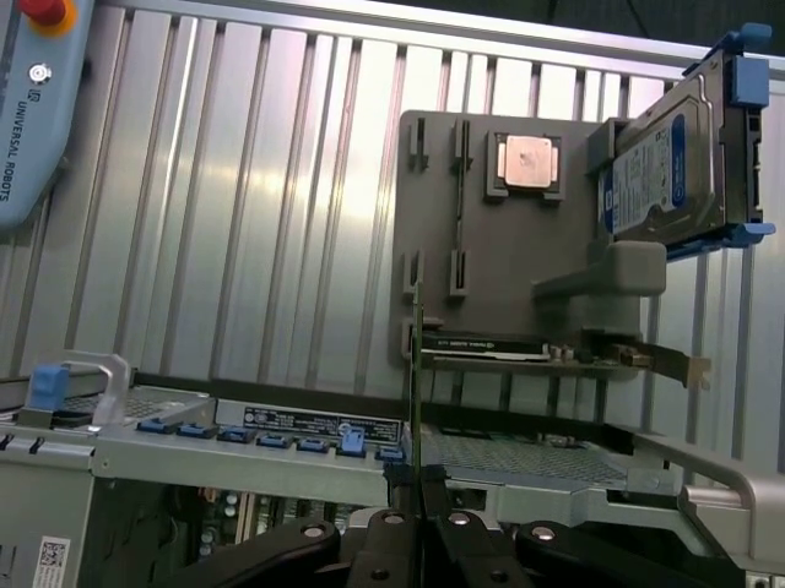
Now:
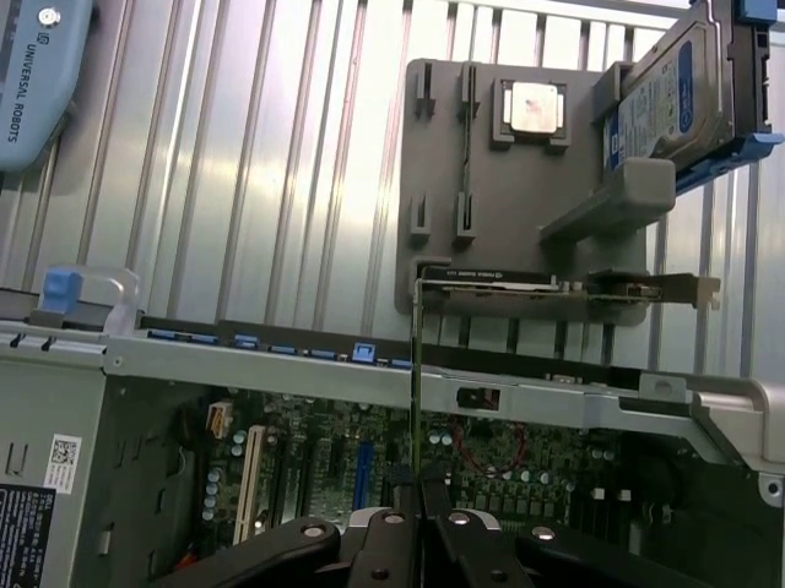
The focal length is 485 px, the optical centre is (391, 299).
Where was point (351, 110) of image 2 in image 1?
[344, 162]
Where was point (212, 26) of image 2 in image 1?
[204, 76]
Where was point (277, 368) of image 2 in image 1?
[265, 469]
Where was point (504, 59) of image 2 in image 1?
[499, 107]
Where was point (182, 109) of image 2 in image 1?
[174, 162]
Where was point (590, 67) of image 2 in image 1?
[585, 117]
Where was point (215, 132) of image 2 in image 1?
[207, 185]
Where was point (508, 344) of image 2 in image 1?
[501, 398]
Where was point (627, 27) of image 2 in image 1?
[622, 75]
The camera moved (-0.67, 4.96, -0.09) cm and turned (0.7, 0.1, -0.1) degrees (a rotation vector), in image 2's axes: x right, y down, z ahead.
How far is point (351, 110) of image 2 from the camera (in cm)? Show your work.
In image 1: (344, 162)
Lens distortion: small
Corrected for the turn = (344, 162) rotated by (-0.7, -0.1, 0.1) degrees = (344, 168)
Disparity in y = 168 - 110 = 58 px
Pixels from centre = 168 - 299 = -131 px
Depth = (focal length × move down - pixels from centre × move ahead) / disparity = (485 × 4.96 - (-131) × (-0.09)) / 58 = (2405.6 - 11.79) / 58 = 2393.81 / 58 = 41.3 cm
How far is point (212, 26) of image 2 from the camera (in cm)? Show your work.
In image 1: (204, 76)
Lens distortion: small
Corrected for the turn = (204, 76) rotated by (-0.7, -0.1, 0.1) degrees = (204, 83)
Disparity in y = 83 - 26 = 57 px
Pixels from centre = 83 - 299 = -216 px
Depth = (focal length × move down - pixels from centre × move ahead) / disparity = (485 × 4.96 - (-216) × (-0.09)) / 57 = (2405.6 - 19.44) / 57 = 2386.16 / 57 = 41.9 cm
